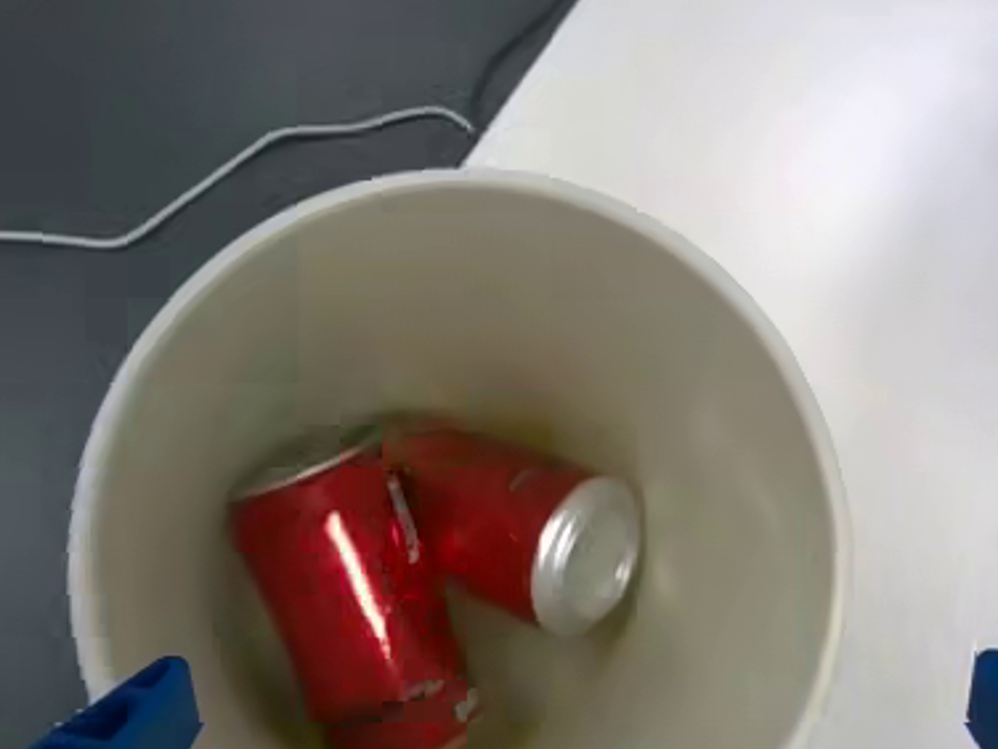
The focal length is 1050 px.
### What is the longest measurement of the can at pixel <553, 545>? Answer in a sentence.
The longest visible dimension of the can at pixel <553, 545> is 0.101 m.

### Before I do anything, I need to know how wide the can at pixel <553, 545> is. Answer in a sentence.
The width across the can at pixel <553, 545> works out to 0.062 m.

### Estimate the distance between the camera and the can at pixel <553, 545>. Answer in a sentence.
The can at pixel <553, 545> is at a depth of 0.402 m.

